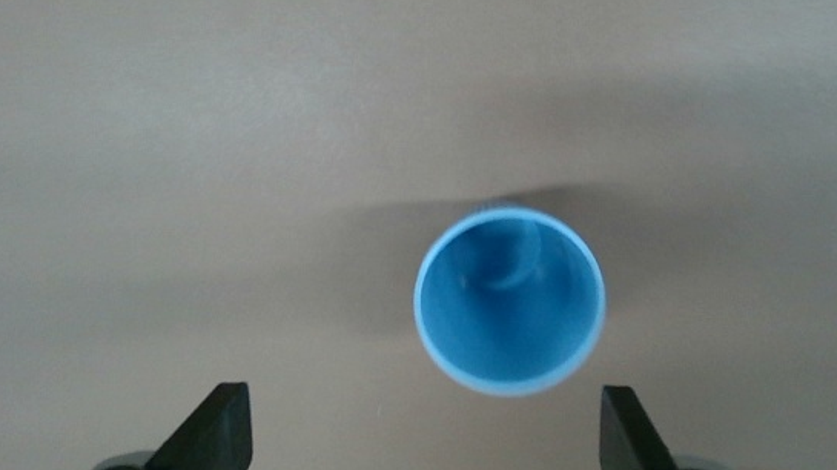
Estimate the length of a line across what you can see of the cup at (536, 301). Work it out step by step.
Actual span ≈ 8.5 cm
Endpoints: (413, 301), (604, 301)
Span in the image = 604 − 413 = 191 px
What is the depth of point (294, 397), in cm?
36.9
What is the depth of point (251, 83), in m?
0.34
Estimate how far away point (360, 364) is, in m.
0.37
